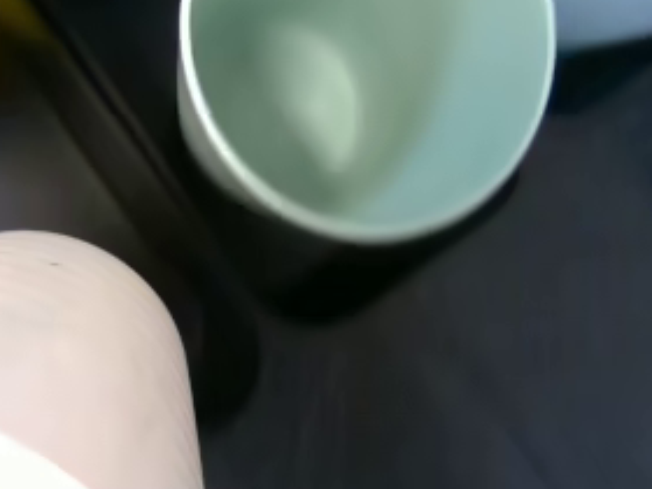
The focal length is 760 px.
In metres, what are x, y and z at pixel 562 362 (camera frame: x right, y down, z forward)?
(0.083, 0.043, 0.284)

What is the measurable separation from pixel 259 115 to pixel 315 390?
0.091 m

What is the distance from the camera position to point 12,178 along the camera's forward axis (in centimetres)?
21.8

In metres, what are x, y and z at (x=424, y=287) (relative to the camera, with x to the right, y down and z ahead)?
(0.032, 0.015, 0.266)

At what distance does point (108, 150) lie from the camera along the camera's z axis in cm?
22.5

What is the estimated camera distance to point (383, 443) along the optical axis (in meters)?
0.261

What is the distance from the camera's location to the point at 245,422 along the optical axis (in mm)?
245

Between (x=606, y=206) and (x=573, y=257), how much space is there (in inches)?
0.85

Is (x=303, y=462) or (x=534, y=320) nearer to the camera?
(x=303, y=462)

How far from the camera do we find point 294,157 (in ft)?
0.782

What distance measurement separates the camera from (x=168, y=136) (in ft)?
0.756

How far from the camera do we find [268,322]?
0.809 ft

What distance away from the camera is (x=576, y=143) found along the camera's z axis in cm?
28.3

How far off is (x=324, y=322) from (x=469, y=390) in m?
0.059

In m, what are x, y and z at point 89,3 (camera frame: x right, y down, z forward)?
(-0.070, -0.071, 0.222)

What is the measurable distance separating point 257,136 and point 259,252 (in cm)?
3.6

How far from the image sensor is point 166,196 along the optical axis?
23.2 cm

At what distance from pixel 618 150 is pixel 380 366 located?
11.5 cm

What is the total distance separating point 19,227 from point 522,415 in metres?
0.184
